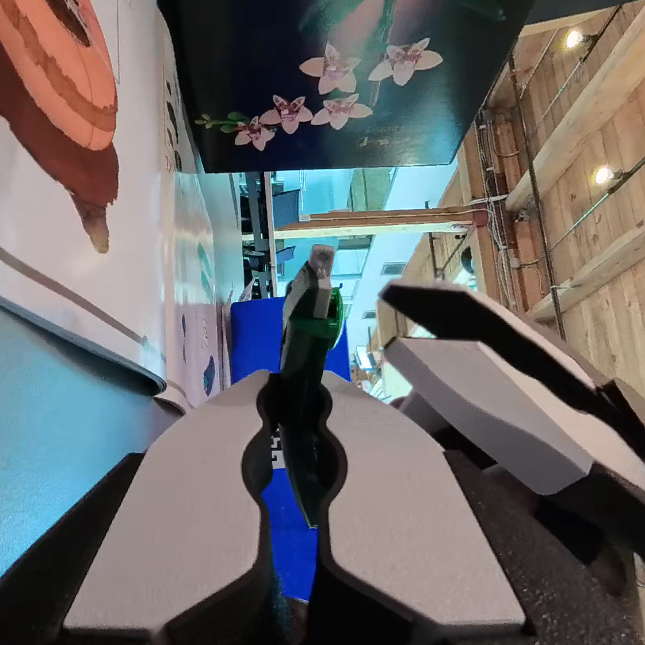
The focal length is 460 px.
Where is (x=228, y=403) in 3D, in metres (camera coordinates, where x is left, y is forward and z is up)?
(0.023, 0.108, -0.020)

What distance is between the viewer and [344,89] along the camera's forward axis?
1.021 feet

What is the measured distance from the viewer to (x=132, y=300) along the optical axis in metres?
0.131

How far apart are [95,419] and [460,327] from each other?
104 millimetres

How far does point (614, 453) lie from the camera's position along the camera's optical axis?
0.410 feet

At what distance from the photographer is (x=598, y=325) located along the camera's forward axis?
4.183 meters

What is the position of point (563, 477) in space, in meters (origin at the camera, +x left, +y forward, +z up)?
(-0.059, 0.112, -0.039)

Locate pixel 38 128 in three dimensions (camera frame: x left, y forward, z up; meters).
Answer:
(0.057, 0.097, 0.037)

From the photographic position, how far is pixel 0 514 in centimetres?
6.8

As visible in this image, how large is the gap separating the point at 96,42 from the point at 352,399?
4.50 inches

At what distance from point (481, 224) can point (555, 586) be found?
5548mm

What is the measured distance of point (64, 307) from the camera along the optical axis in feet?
0.312

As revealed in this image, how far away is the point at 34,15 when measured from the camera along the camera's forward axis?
0.341 ft

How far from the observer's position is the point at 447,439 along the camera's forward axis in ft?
0.470

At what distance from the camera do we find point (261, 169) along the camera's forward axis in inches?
14.66
